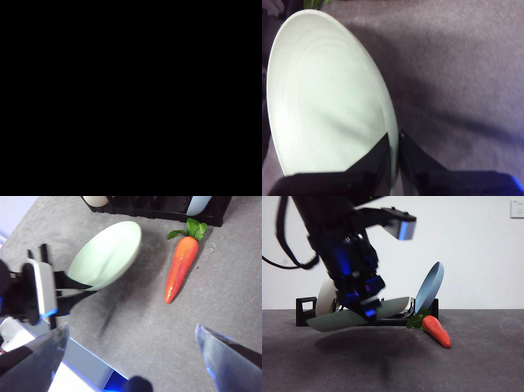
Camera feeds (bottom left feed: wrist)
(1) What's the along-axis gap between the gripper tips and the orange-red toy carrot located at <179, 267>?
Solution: 9 inches
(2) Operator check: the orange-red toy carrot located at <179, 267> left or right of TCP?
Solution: right
